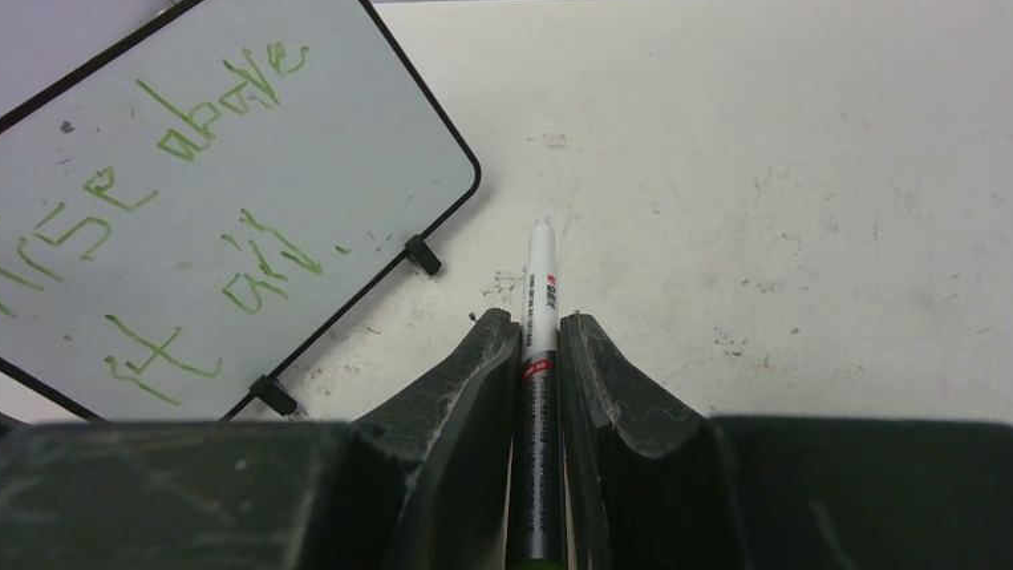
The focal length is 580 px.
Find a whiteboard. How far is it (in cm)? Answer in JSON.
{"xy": [223, 174], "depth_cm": 35.2}
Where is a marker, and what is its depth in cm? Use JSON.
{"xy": [535, 516], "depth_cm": 10.0}
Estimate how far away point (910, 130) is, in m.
0.44
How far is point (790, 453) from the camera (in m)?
0.03
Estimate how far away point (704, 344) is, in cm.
37.6
